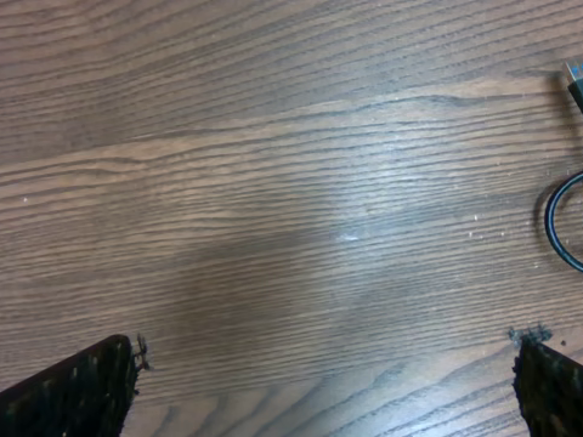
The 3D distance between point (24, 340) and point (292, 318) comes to 163 mm.
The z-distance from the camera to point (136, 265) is 248 mm.
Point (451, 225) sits 233 mm from the camera.
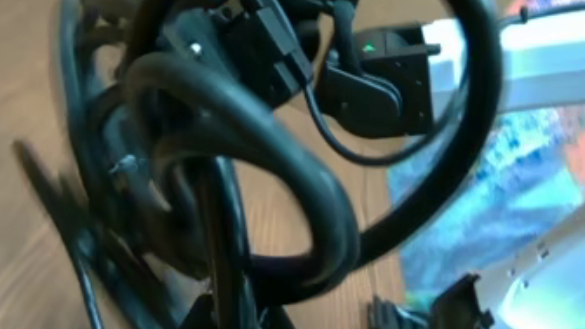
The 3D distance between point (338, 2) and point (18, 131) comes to 417 mm.
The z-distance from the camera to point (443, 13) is 890 mm.
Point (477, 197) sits 1094 mm from the camera.
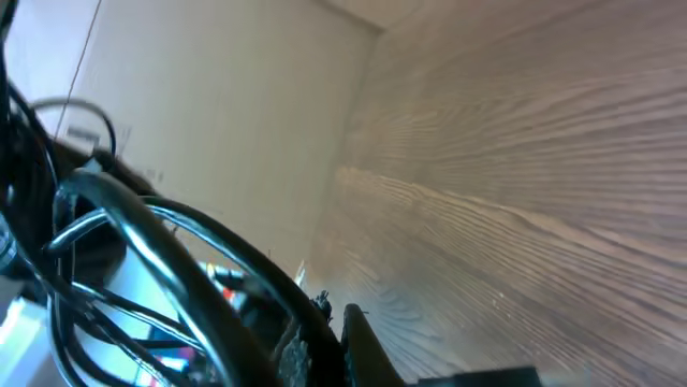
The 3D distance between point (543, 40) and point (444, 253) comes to 261 mm.
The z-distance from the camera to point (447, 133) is 496 mm.
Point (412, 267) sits 482 mm from the camera.
